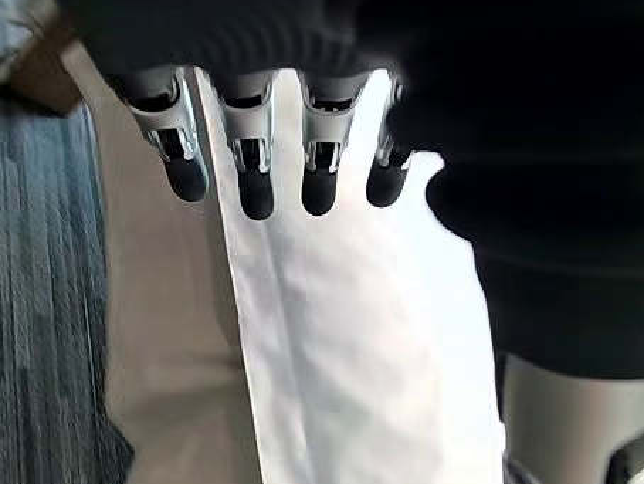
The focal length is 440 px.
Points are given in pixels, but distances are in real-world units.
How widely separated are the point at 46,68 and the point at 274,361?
0.807 m

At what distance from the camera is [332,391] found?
0.302 m

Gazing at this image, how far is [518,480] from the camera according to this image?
8.4 centimetres

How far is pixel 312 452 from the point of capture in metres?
0.293

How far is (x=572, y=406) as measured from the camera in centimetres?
7.0

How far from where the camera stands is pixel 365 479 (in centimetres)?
27.4

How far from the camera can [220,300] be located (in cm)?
39.3

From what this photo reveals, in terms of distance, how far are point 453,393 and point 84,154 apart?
2.866ft

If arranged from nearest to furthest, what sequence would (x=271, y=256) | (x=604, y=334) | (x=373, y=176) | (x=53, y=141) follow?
(x=604, y=334), (x=373, y=176), (x=271, y=256), (x=53, y=141)

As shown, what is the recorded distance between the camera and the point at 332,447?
0.942 ft

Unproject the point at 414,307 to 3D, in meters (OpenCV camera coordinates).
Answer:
(0.069, 0.049, 0.326)

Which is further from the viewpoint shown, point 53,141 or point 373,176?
point 53,141

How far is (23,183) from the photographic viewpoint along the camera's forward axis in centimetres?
77.3

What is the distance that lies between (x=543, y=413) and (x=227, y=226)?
0.336 m

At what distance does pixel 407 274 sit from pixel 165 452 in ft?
0.883

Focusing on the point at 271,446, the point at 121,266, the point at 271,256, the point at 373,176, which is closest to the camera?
the point at 373,176

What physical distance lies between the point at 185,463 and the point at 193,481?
0.019 meters

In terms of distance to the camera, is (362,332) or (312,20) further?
(362,332)

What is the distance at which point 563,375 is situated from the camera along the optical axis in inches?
2.70

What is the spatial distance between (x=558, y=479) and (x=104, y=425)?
73.9 cm

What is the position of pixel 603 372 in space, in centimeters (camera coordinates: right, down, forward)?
(4.2, 2.0, 6.5)

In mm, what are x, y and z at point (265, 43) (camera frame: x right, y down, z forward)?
(-8, -29, 72)

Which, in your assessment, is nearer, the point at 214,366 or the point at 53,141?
the point at 214,366
